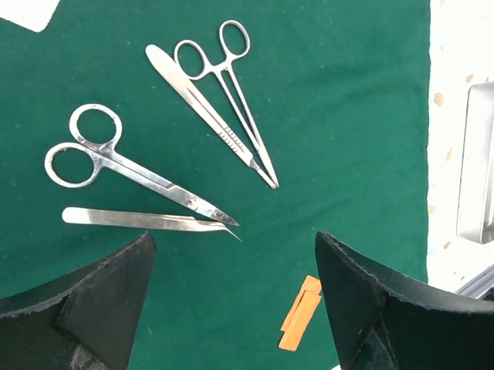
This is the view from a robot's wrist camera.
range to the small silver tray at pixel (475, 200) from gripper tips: 36.1 centimetres
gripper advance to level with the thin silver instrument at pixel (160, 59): 10.9 centimetres
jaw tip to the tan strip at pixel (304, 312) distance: 17.9 centimetres
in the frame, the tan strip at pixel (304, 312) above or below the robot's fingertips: below
